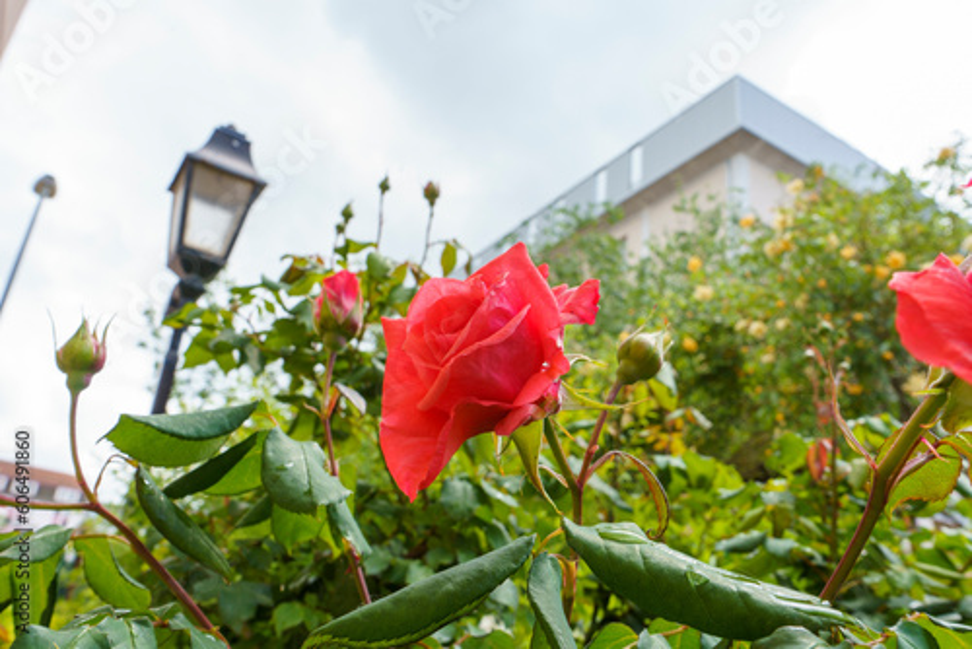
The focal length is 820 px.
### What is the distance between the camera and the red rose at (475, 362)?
0.220 m

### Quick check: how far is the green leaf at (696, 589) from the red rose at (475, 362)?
0.081 m

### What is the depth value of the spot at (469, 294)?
0.229 m

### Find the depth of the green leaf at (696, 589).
0.206 m

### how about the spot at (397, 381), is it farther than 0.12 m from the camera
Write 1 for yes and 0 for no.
1

